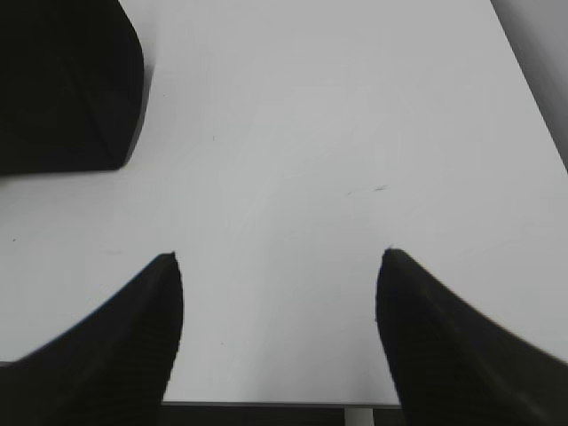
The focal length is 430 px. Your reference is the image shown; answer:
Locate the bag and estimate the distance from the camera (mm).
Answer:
(62, 89), 305 mm

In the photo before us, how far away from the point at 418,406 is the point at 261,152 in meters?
0.327

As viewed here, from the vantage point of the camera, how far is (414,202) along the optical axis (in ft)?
1.222

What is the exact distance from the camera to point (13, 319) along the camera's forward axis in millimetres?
327

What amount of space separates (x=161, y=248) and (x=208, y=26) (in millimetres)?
279

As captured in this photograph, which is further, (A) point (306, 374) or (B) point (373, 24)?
(B) point (373, 24)

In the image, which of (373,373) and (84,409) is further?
(373,373)

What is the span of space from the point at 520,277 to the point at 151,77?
39.0 cm

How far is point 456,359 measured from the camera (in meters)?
0.074

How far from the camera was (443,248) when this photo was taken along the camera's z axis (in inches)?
13.71

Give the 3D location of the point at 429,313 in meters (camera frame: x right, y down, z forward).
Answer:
(0.029, 0.023, 0.087)

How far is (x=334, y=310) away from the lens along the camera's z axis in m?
0.327

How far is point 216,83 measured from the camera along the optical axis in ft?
1.485

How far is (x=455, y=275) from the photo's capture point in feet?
1.103

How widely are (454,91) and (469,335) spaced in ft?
1.334

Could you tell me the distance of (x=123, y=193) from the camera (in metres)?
0.384

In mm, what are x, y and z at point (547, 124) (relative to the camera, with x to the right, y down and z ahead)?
(262, -72, 441)

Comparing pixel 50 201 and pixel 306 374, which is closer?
pixel 306 374
